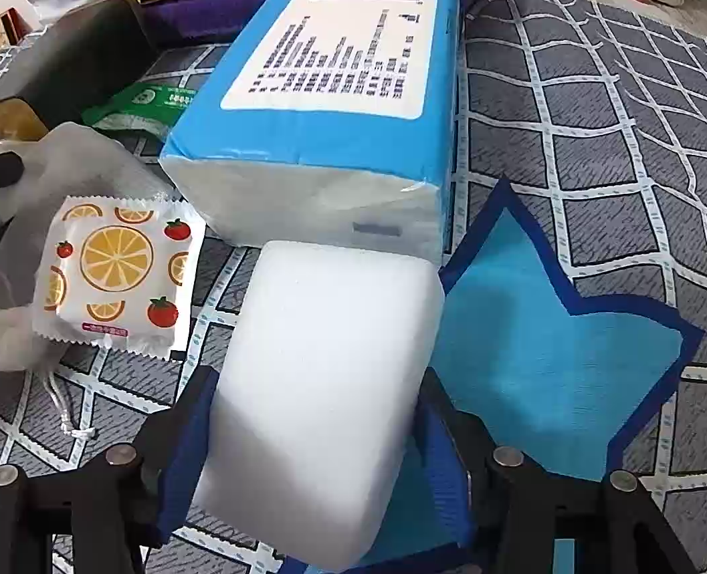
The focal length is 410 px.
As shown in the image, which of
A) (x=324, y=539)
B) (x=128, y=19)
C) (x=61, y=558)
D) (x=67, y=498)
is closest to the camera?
(x=67, y=498)

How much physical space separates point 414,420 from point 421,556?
44 millimetres

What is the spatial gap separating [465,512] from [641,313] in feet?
0.327

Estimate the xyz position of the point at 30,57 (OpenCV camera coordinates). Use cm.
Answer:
(-20.5, -14.8, 17.3)

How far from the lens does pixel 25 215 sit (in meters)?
0.158

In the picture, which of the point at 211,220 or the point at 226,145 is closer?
the point at 226,145

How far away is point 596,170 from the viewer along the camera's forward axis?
15.4cm

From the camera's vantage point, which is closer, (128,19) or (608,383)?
(608,383)

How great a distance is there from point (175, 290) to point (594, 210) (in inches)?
6.61

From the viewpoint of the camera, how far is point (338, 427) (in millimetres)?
87

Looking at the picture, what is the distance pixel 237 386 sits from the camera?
0.097m

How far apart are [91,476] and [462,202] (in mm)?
152

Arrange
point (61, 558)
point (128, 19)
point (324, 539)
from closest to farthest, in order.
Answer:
point (324, 539)
point (61, 558)
point (128, 19)

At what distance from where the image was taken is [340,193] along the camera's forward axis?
0.369ft

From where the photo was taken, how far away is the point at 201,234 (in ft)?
0.487

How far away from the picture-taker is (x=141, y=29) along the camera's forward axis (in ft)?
0.721

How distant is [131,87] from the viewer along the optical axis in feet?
0.735

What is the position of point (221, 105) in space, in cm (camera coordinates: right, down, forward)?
(-4.2, -5.8, 11.8)

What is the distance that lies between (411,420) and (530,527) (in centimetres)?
4.3

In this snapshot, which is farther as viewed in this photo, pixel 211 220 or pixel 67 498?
pixel 211 220

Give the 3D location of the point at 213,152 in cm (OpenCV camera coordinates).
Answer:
(-4.0, -3.9, 11.1)

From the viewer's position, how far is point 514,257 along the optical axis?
145 millimetres

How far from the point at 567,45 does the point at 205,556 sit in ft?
1.012
